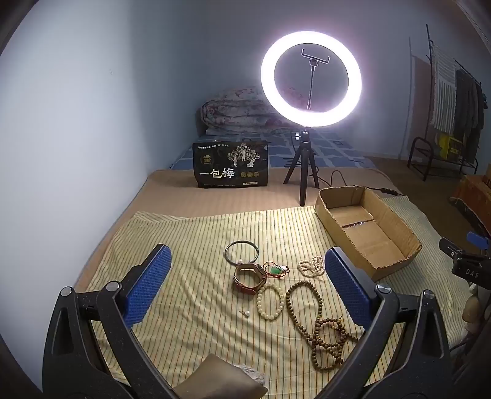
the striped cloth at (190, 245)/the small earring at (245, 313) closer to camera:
small earring
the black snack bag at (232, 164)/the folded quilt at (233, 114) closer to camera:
black snack bag
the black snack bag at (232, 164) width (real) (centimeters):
14.5
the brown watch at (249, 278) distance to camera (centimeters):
32.4
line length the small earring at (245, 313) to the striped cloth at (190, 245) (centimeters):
19.4
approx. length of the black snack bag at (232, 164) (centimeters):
23.7
